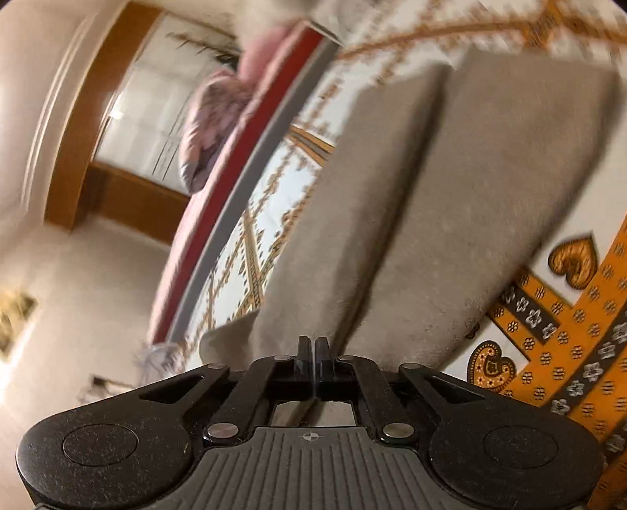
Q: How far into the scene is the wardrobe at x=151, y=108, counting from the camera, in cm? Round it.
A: Depth: 302 cm.
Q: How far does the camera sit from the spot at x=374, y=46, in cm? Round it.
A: Depth: 41 cm.
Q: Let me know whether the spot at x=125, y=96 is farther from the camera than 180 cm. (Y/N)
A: Y
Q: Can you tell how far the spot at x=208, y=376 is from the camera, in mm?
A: The depth is 80 mm.
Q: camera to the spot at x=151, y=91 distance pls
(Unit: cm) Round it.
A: 291 cm, roughly.
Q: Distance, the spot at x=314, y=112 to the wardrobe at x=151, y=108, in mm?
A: Roughly 3578 mm in a straight line.
